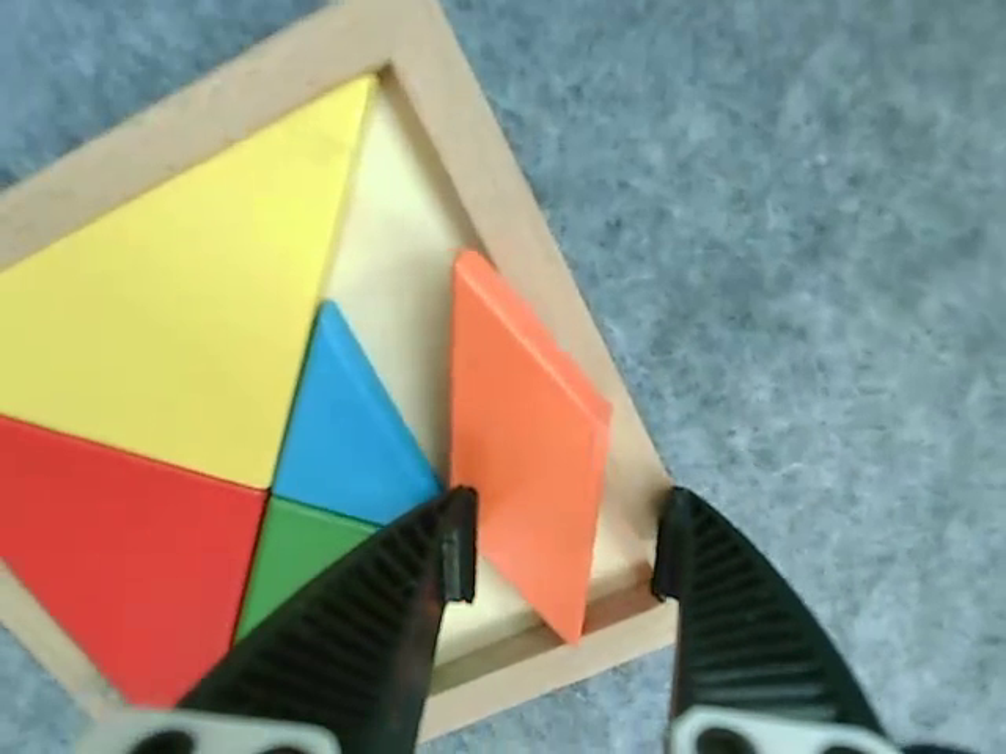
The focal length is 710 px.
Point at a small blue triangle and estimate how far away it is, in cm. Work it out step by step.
Pixel: (354, 434)
Edges: (278, 459), (388, 394)
Size in pixels = √((388 - 278)² + (459 - 394)²) = 128 px
True size ≈ 2.1 cm
Distance = focal length · true size / size in pixels = 710 · 2.1 / 128 = 11.6 cm
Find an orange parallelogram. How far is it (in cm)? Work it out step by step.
Pixel: (528, 440)
Edges: (450, 447), (607, 447)
Size in pixels = 607 - 450 = 157 px
True size ≈ 2.8 cm
Distance = focal length · true size / size in pixels = 710 · 2.8 / 157 = 12.7 cm
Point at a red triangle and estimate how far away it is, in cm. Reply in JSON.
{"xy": [112, 550], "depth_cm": 12.2}
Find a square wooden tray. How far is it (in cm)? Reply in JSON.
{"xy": [499, 181], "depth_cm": 10.4}
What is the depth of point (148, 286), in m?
0.107
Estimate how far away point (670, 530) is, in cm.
11.3
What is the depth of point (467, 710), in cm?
13.9
